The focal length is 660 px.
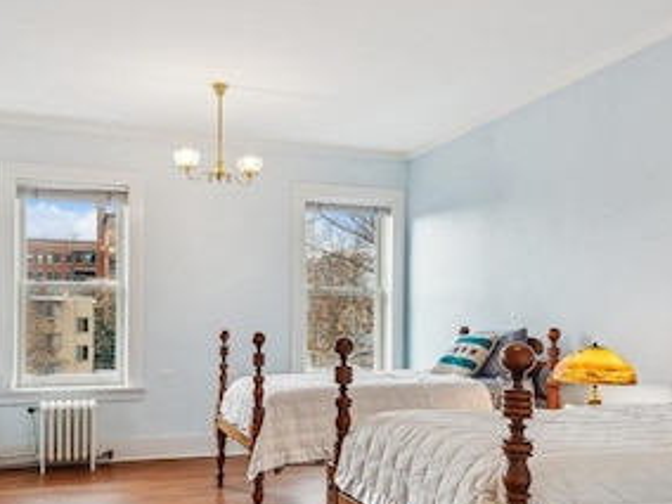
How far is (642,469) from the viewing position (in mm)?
1922

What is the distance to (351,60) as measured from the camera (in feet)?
14.2

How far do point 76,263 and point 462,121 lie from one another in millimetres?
3410

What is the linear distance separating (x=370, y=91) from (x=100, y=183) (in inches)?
92.3

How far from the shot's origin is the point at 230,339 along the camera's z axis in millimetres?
5817

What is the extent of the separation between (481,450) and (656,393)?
7.63 ft

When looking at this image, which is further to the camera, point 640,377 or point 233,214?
point 233,214

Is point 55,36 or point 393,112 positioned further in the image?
point 393,112

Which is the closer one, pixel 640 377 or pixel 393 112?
pixel 640 377

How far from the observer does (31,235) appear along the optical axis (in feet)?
17.4

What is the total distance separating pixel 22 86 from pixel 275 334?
2893mm

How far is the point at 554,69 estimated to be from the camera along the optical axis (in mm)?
4690

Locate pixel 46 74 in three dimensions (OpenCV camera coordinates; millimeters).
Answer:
(-1942, -1164, 4377)

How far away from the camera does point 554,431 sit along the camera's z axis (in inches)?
96.3

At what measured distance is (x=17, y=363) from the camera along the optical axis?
513cm

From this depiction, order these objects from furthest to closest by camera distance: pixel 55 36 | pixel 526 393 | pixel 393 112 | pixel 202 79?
pixel 393 112, pixel 202 79, pixel 55 36, pixel 526 393

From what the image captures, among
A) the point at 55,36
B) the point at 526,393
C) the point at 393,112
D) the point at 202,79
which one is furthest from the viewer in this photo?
the point at 393,112

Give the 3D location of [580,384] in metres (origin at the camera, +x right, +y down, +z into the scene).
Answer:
(1.49, 0.84, 4.24)

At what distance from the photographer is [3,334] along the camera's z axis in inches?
200

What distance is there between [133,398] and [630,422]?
401cm

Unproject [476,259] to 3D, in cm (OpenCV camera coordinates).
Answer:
(112, 9, 563)

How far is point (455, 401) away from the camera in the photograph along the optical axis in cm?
434

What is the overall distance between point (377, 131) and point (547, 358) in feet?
7.99
